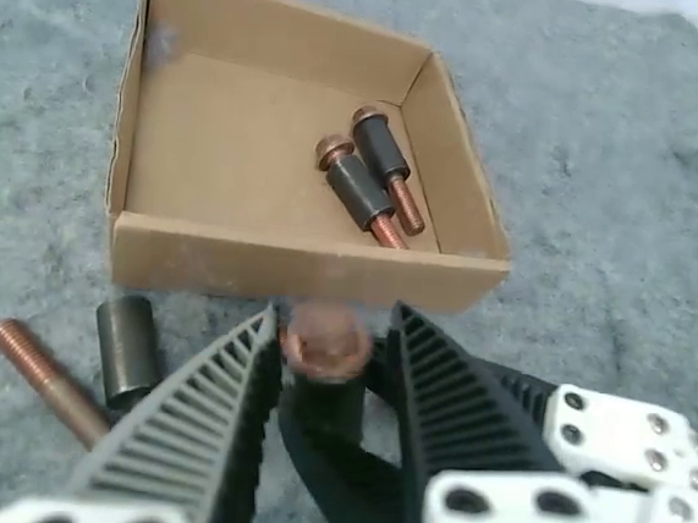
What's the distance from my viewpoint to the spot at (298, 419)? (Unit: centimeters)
approx. 12.2 cm

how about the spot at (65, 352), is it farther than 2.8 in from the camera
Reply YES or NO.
YES

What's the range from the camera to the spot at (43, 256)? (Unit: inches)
approx. 7.0 in

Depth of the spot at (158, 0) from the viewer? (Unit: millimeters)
approx. 228 mm

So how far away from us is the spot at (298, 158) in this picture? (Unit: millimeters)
approx. 246 mm

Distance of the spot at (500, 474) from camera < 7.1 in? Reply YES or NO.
YES

